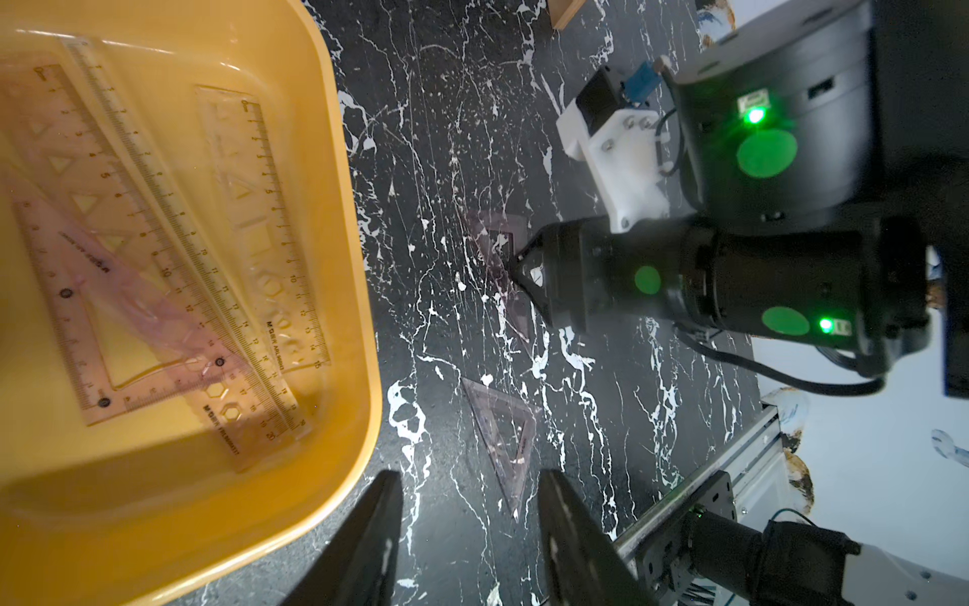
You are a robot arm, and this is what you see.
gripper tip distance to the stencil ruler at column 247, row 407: 16 centimetres.
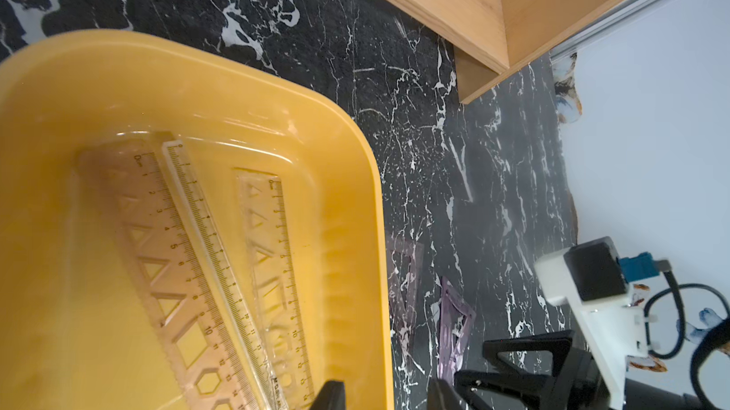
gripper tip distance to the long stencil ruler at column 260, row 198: 16 centimetres.
